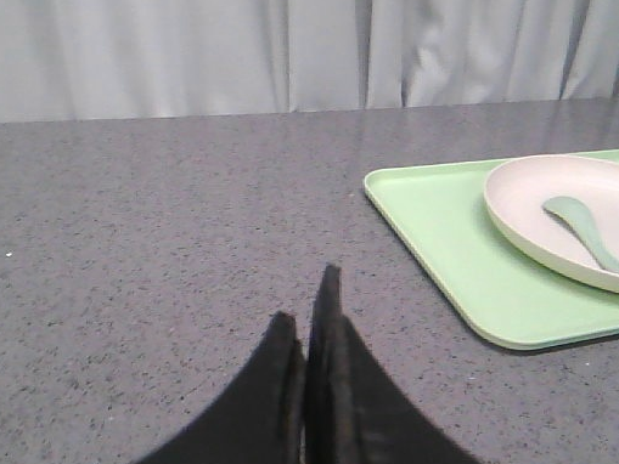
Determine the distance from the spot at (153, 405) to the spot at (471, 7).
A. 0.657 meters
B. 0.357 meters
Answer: A. 0.657 meters
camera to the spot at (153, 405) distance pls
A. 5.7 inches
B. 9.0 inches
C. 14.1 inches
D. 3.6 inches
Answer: C. 14.1 inches
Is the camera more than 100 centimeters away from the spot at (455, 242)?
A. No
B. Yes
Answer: A. No
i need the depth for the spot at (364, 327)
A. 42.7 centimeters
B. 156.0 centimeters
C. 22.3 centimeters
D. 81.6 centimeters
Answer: A. 42.7 centimeters
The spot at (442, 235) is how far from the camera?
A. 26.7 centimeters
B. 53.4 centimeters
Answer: B. 53.4 centimeters
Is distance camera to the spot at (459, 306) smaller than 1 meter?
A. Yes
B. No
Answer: A. Yes
